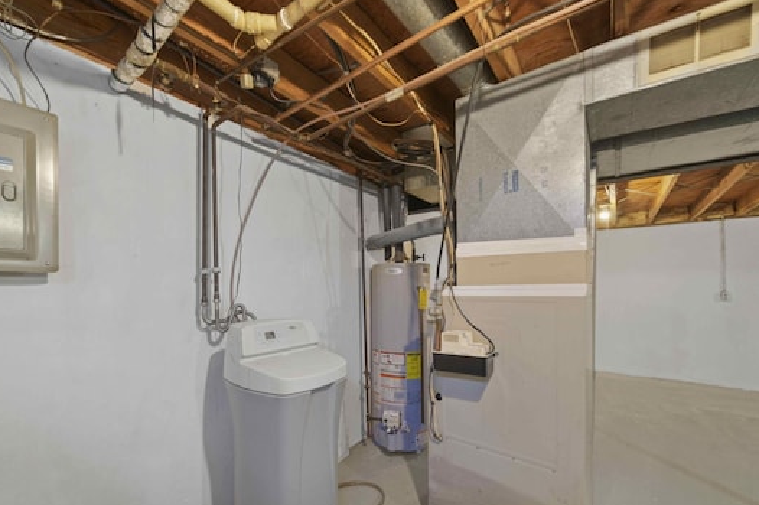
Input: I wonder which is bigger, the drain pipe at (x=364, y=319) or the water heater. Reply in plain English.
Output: The larger object between the drain pipe at (x=364, y=319) and the water heater turns out to be the drain pipe.
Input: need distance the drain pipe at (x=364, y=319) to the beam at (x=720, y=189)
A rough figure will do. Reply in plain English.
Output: Taking depth into account, the drain pipe at (x=364, y=319) and the beam at (x=720, y=189) are 3.2 m apart.
